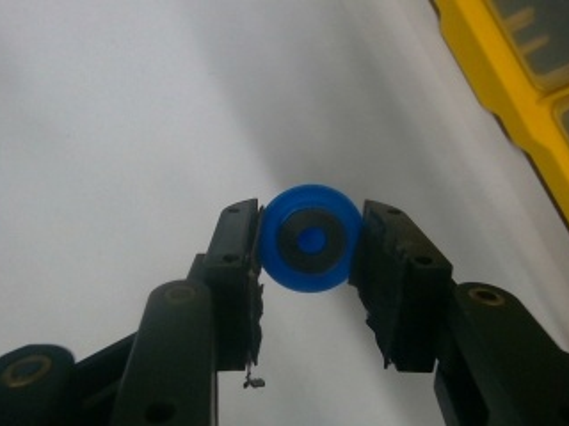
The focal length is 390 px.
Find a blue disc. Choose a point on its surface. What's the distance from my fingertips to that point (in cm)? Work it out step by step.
Where the fingertips would meet: pixel (301, 235), depth: about 11.2 cm
Blue disc: pixel (312, 217), depth: about 8.4 cm
Ahead = object depth - fingertip depth = 8.4 - 11.2 = -2.8 cm
Right of the fingertips: about 0.0 cm
Down from the fingertips: about -0.5 cm
Distance = sqrt(ahead^2 + right^2 + down^2) = sqrt((-2.8)^2 + 0.0^2 + (-0.5)^2) = 2.8 cm
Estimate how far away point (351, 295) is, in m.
0.207
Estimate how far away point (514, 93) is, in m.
0.188
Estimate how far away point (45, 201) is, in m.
0.202
